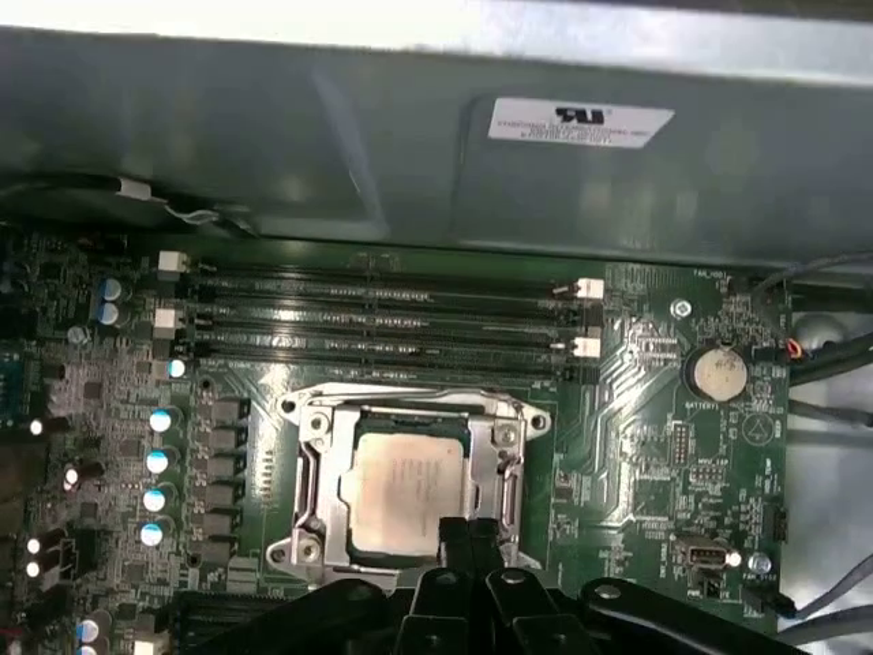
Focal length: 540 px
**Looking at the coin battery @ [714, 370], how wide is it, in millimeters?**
About 22 millimeters, judging by the image.

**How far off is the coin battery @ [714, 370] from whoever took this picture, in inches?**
Its depth is about 7.8 inches.

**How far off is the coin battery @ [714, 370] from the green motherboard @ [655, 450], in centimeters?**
roughly 3.7 centimeters

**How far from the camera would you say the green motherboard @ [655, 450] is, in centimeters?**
Somewhere near 20.4 centimeters.

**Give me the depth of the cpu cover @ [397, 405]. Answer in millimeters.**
Somewhere near 201 millimeters.

